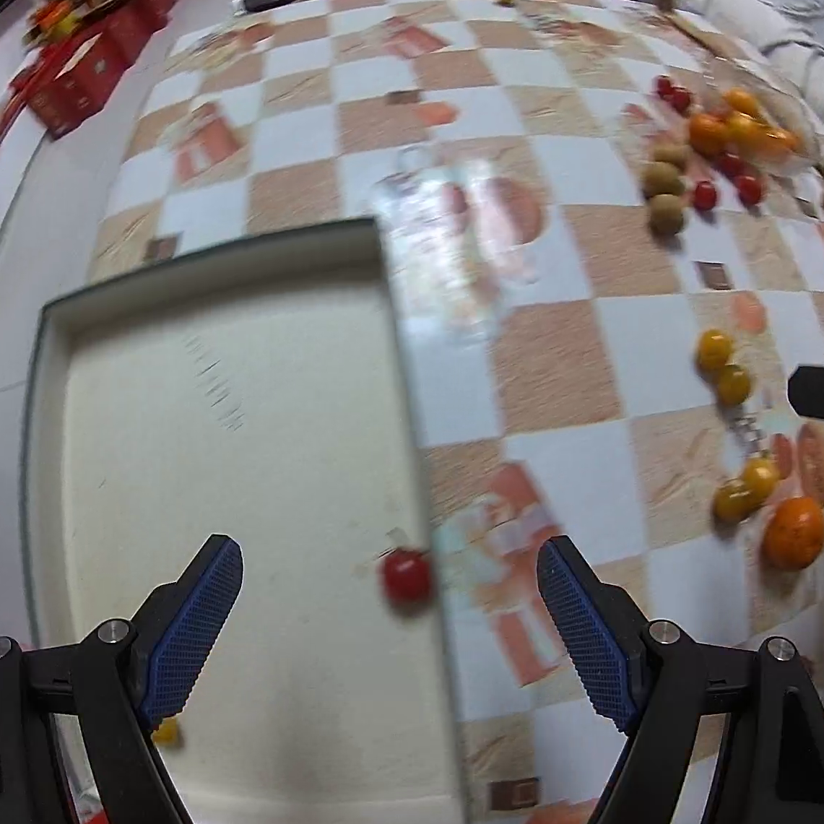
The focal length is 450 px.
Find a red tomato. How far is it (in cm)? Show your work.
Position in the image: (406, 574)
Edges: (381, 578), (431, 572)
Size in the image = √((431 − 381)² + (578 − 572)²) = 50 px
Actual size ≈ 2.0 cm
Depth = focal length × actual size / size in the image = 450 × 2.0 / 50 = 18.0 cm
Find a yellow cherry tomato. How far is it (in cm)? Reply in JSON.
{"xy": [735, 385], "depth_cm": 17.7}
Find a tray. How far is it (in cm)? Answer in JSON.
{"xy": [225, 388], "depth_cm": 21.3}
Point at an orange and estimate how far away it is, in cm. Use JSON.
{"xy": [707, 131], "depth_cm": 21.1}
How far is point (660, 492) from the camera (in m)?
0.186
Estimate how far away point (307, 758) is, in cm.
16.7
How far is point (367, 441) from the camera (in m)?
0.203
